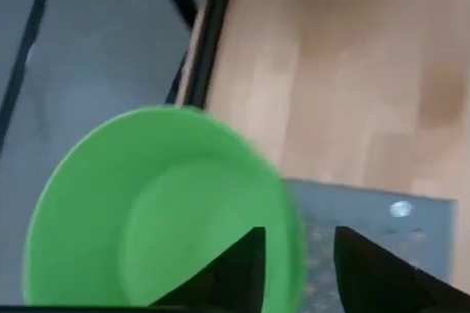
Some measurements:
Within 2 in, is the end effector aimed at the plain green mini bowl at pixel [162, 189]?
Answer: No
How far ahead, along the approach direction, is the plain green mini bowl from the gripper fingers? No need to be exact.
Answer: About 2 in
